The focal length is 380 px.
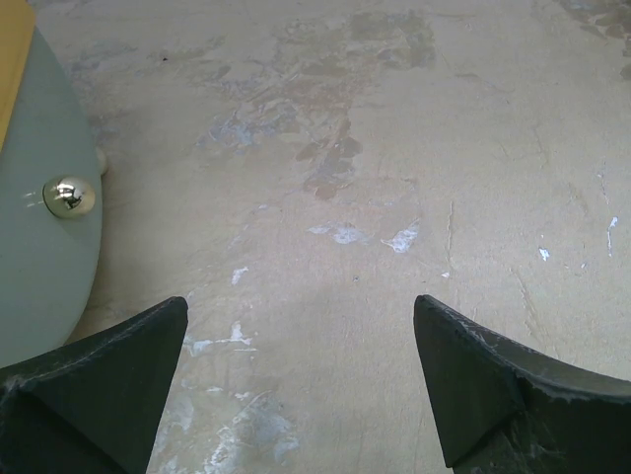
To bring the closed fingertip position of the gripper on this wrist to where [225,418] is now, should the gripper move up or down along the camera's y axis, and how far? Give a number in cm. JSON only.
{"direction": "down", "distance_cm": 7.1}

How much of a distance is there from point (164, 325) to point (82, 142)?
0.166 metres

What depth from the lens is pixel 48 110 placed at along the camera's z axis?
8.13 inches

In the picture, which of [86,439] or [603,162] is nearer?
[86,439]

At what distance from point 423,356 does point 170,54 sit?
1.128ft

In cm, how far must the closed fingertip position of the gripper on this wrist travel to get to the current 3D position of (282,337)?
8.3

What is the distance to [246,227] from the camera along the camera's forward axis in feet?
0.848

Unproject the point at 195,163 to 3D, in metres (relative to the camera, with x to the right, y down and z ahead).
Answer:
(-0.093, -0.057, 0.286)

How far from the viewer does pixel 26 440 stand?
6.7 cm

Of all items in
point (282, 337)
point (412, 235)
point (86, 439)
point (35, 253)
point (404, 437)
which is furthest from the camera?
point (412, 235)

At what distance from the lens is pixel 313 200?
10.43 inches

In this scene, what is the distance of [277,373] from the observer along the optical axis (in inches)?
8.43

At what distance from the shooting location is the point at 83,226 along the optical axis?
8.16 inches

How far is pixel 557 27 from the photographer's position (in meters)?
0.336

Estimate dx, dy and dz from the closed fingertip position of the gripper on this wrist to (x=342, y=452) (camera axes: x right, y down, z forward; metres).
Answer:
(0.020, 0.084, 0.047)

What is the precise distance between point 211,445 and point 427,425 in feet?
0.372

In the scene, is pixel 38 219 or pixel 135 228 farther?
pixel 135 228

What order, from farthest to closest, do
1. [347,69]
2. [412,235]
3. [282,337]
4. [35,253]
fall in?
[347,69], [412,235], [282,337], [35,253]

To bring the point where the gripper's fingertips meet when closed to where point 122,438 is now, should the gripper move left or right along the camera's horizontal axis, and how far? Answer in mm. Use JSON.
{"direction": "left", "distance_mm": 44}

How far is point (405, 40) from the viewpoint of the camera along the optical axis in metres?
0.337

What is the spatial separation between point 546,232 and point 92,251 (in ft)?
0.909

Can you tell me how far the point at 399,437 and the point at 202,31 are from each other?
1.224 feet

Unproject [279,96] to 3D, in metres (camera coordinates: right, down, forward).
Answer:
(-0.034, -0.118, 0.313)

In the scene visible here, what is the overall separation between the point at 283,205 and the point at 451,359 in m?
0.179

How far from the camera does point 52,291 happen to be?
17.7cm

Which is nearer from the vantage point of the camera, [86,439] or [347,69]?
[86,439]

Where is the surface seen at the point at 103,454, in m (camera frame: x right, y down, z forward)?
(-0.052, 0.051, 0.090)
